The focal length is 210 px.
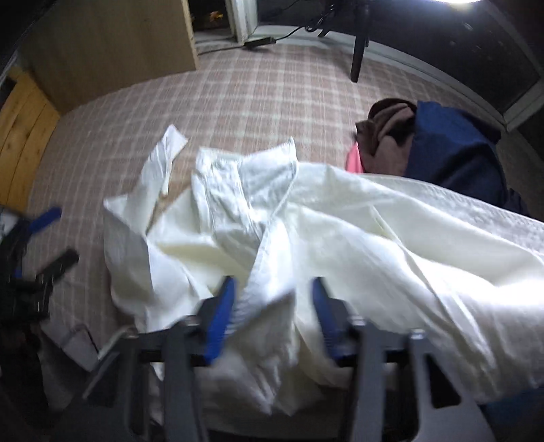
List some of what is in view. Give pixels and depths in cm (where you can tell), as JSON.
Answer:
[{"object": "crumpled cream-white cotton shirt", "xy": [306, 218]}, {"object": "light wooden cabinet panel", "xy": [112, 37]}, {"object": "pink-and-white checked bed cover", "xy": [238, 102], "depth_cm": 28.2}]

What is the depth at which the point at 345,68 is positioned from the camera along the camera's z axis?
295 millimetres

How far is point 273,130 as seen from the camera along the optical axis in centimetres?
26.8

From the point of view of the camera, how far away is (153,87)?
1.016 feet

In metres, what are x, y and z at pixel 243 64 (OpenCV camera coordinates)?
(-0.052, -0.301, 0.304)

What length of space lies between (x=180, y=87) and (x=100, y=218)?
0.27 metres

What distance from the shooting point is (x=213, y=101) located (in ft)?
0.94

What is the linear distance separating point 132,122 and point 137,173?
125 millimetres

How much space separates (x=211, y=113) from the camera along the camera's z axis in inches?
11.04

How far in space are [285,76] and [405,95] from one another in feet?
0.77

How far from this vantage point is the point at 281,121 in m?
0.27

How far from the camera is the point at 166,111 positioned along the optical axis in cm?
28.9

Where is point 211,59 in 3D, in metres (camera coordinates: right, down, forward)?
(-0.121, -0.337, 0.315)

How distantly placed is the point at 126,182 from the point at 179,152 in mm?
100

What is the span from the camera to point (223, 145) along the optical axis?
0.27 metres
